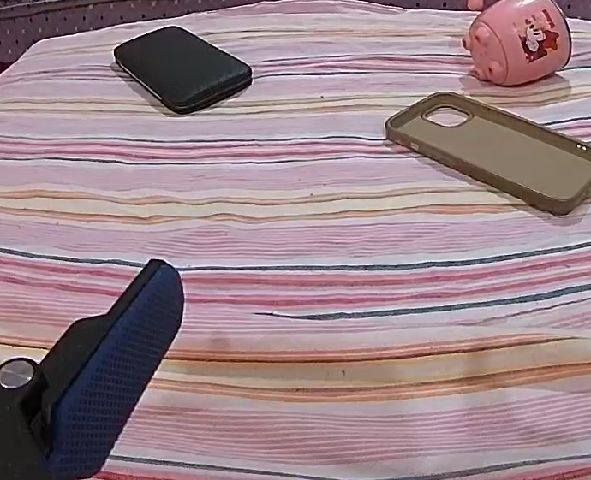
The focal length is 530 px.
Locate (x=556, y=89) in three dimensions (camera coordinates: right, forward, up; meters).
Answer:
(0.216, 0.389, 0.121)

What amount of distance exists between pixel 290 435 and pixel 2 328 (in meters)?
0.16

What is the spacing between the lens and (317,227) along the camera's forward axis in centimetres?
29.5

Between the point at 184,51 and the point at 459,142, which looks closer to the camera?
the point at 459,142

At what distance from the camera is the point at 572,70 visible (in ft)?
1.35

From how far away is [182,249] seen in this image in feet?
0.95

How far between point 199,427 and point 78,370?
14.0 centimetres

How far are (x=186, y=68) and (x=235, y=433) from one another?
0.34m

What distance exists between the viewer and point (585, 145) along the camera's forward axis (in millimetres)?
313

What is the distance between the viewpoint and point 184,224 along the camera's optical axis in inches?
12.10

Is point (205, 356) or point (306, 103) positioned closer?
point (205, 356)

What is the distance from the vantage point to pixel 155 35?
50.0cm

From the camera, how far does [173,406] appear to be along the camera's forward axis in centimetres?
21.4

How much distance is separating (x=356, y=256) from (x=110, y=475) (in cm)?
16.3

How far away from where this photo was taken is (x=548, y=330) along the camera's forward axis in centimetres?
21.7

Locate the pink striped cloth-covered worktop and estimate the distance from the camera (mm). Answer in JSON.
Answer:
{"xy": [311, 343], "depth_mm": 228}

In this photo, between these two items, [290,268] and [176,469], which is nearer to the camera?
[176,469]

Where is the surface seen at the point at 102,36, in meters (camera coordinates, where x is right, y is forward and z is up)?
(-0.236, 0.563, 0.223)
